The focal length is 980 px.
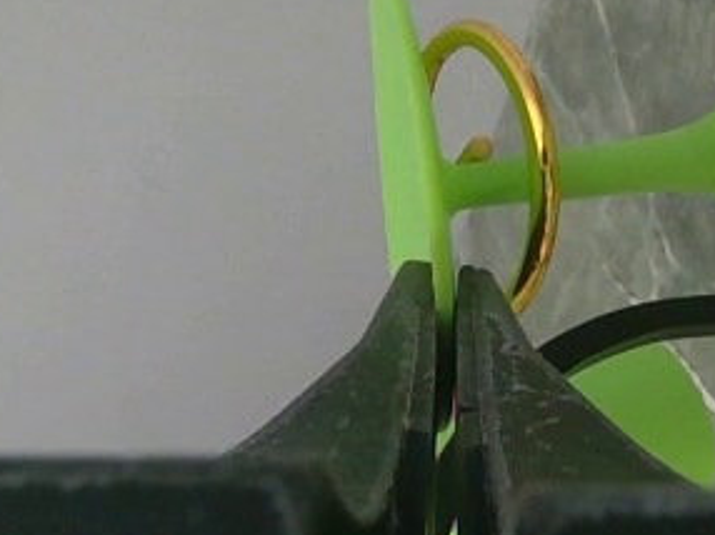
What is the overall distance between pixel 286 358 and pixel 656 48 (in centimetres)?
33.9

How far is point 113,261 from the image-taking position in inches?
21.59

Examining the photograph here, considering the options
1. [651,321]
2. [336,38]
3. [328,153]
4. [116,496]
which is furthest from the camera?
[328,153]

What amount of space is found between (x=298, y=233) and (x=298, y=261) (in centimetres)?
2.5

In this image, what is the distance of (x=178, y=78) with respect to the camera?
1.573ft

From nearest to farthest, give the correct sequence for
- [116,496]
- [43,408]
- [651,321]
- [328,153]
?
[116,496] → [651,321] → [328,153] → [43,408]

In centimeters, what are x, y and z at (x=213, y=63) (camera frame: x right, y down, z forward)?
(-7.0, -10.0, 48.1)

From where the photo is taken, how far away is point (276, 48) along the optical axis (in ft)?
1.60

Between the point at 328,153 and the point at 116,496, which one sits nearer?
the point at 116,496

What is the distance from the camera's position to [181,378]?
2.121 feet

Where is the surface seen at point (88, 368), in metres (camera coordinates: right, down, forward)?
(-0.155, 0.057, 0.601)

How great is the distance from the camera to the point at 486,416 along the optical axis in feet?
0.29

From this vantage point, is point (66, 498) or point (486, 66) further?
point (486, 66)

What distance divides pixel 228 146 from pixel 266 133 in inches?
0.83

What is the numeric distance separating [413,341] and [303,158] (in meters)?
0.45

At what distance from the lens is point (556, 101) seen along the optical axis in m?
0.54

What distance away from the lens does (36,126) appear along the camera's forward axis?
465 mm

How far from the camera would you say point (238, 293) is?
0.61 metres

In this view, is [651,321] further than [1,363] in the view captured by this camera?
No

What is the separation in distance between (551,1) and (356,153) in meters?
0.14

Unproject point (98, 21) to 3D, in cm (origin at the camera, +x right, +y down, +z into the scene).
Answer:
(-11.4, -11.0, 43.8)

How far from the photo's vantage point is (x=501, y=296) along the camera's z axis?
0.13 m
